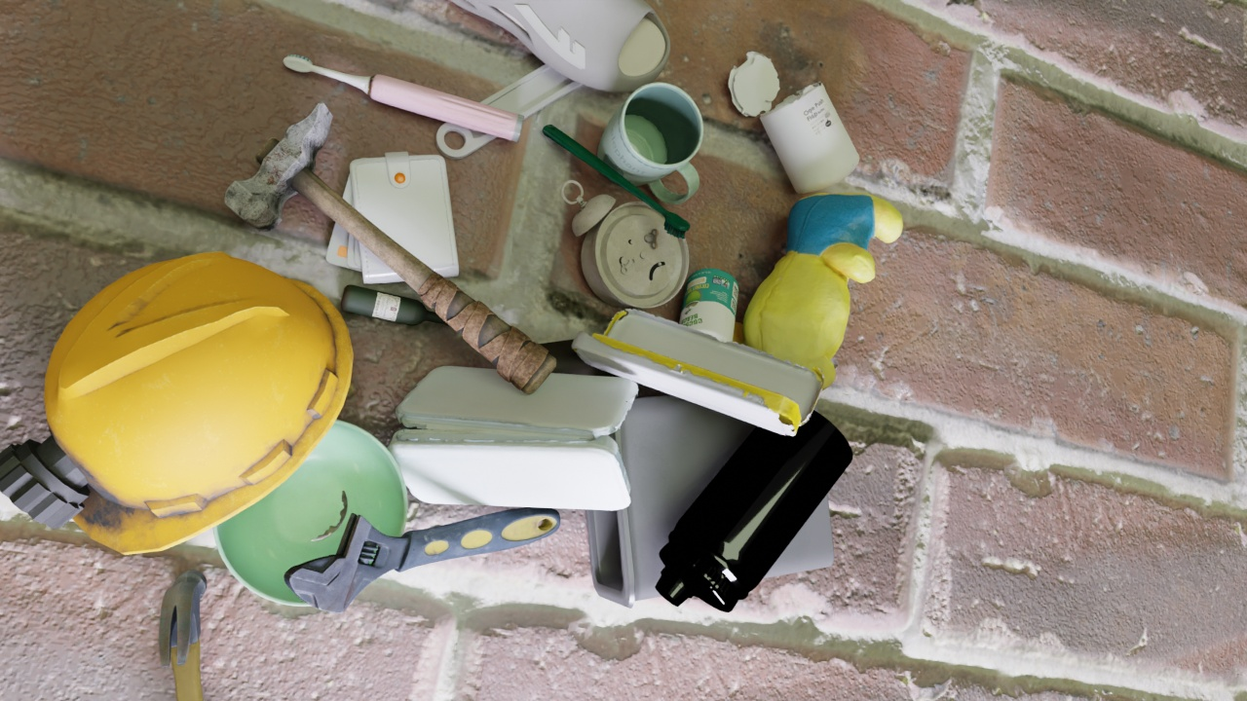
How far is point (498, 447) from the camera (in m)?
0.738
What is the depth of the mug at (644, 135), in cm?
88.3
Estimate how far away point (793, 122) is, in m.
0.921
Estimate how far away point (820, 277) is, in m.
0.864
